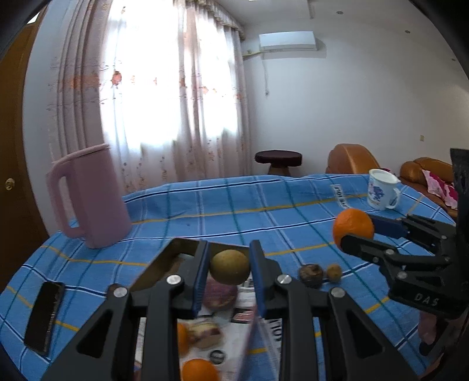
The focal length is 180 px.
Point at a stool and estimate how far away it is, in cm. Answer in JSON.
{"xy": [278, 159], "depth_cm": 202.7}
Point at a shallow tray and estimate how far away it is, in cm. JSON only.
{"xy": [187, 244], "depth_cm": 27.5}
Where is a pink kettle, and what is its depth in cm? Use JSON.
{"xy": [90, 196], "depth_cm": 28.5}
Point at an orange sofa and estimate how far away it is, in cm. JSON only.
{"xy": [352, 158], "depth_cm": 115.8}
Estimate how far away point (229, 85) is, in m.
1.881
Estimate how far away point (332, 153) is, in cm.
170.7
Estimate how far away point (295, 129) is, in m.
2.264
